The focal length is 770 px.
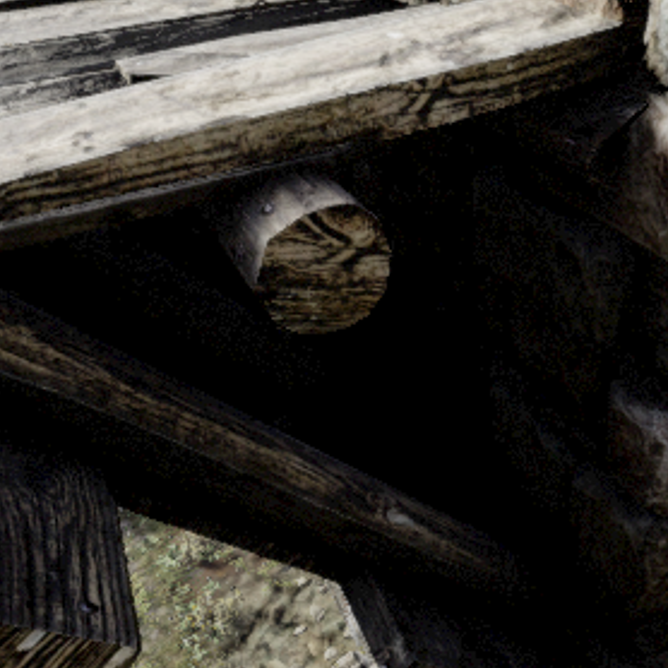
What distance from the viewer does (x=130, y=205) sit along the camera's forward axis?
1.55m

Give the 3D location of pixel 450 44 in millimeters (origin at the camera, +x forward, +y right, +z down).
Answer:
(1857, 297, -724)

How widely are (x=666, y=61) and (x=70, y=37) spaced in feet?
6.60

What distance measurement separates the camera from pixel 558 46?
5.83 ft

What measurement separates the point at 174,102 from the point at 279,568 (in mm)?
7464

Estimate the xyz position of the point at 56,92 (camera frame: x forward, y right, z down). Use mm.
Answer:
(2175, -758, -677)

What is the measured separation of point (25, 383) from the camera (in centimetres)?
171

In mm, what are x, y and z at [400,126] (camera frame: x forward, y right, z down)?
(1712, 157, -475)

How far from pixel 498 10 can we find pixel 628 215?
66cm

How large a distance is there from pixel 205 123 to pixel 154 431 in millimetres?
754

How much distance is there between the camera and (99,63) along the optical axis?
94.4 inches

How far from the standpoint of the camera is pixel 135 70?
2.21 metres

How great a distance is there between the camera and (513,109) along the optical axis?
7.00 ft

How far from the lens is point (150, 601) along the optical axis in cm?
832

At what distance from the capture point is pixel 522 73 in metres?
1.77

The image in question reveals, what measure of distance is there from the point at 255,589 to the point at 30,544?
726 centimetres

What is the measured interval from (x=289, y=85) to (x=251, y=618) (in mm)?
7213

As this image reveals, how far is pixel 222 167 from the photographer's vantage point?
5.26 ft
